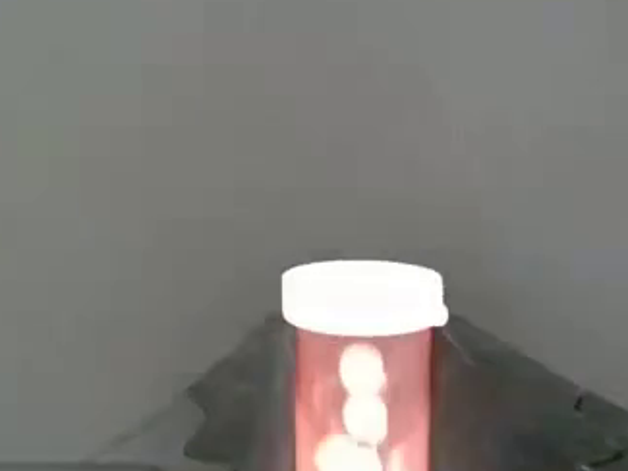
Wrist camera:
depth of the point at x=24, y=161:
0.145 m.
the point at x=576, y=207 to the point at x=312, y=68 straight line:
0.064 m.
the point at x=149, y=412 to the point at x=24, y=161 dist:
0.066 m.
